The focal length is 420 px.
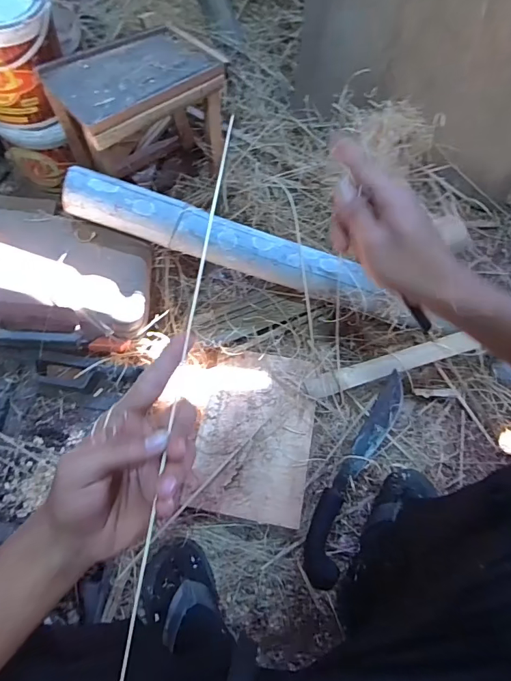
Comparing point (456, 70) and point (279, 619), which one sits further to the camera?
point (456, 70)

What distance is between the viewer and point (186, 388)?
794mm

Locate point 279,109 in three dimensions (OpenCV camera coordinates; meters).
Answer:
(0.051, -0.490, 0.893)

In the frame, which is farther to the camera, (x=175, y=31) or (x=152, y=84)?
(x=175, y=31)

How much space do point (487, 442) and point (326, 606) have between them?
0.41 m

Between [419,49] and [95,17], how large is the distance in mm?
743

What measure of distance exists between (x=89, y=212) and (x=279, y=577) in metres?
0.66

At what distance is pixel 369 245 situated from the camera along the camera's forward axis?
341 mm

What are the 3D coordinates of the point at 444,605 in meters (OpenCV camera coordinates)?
(0.174, 0.245, 0.388)

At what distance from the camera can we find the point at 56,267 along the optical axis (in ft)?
2.31

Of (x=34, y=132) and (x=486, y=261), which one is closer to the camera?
(x=34, y=132)

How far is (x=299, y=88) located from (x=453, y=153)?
0.35 meters

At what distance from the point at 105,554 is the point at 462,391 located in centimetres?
71.2

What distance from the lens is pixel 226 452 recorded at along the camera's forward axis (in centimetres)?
70.5

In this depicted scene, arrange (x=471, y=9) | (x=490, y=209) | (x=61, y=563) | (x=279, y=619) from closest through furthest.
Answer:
(x=61, y=563)
(x=279, y=619)
(x=471, y=9)
(x=490, y=209)

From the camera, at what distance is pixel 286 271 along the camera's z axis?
736mm

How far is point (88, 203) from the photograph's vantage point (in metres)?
0.69

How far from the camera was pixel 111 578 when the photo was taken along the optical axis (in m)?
0.63

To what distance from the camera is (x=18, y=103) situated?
73.8 cm

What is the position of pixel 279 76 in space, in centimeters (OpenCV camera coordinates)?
(5.1, -57.5, 91.8)

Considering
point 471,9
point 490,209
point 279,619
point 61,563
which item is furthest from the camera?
point 490,209

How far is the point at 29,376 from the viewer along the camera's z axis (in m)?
0.72

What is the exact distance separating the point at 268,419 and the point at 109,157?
0.67 metres
